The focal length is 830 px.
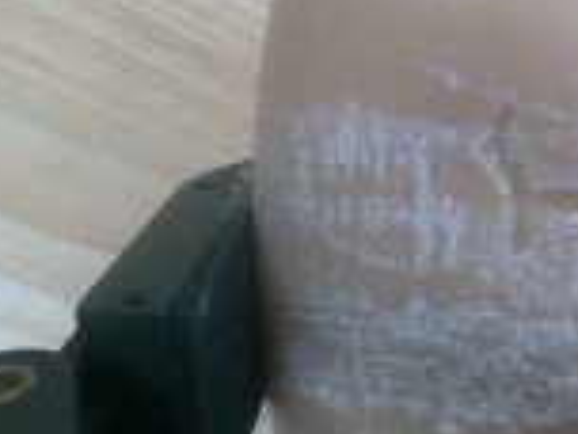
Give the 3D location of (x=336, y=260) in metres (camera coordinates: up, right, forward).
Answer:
(-0.004, 0.005, 0.080)

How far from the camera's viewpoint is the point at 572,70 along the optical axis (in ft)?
0.219

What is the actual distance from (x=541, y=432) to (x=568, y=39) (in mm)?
36

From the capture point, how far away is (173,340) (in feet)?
0.234

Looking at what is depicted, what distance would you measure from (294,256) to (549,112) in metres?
0.029

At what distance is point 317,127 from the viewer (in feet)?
0.257

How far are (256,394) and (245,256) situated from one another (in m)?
0.015

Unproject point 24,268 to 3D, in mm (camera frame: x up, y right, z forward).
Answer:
(-10, -51, 180)

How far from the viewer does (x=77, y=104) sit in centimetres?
17.1

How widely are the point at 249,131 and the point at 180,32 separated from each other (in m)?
0.023

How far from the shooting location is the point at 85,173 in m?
0.173

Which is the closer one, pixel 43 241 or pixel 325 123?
pixel 325 123

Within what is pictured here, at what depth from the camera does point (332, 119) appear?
77 millimetres

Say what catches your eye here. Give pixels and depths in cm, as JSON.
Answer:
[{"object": "soap", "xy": [530, 177], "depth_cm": 7.0}]

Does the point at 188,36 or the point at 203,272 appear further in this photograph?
the point at 188,36

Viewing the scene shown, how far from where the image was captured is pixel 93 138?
0.172 meters

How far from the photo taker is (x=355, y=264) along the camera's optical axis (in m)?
0.079
